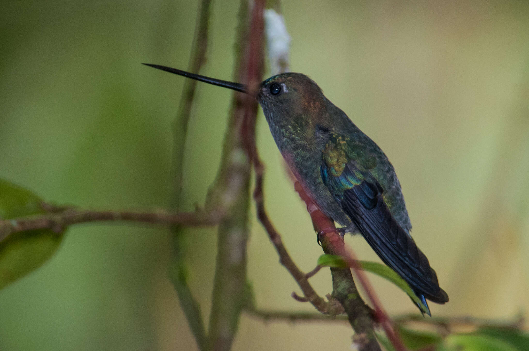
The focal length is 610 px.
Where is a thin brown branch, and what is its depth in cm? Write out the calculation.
Location: (280, 245)
Opposite edges: (254, 150), (324, 313)
Size in pixels = sqrt((324 - 254)^2 + (313 - 150)^2) = 177 px
True size: about 5.6 cm
Distance from the camera = focal length * true size / size in pixels = 610 * 5.6 / 177 = 19.3 cm
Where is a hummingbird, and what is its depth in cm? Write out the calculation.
Location: (340, 173)
Opposite edges: (148, 63), (446, 300)
Size in pixels = sqrt((446 - 148)^2 + (300 - 63)^2) = 381 px
True size: about 12.7 cm
Distance from the camera = focal length * true size / size in pixels = 610 * 12.7 / 381 = 20.3 cm
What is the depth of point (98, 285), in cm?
27.8
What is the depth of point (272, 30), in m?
0.21
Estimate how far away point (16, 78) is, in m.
0.27
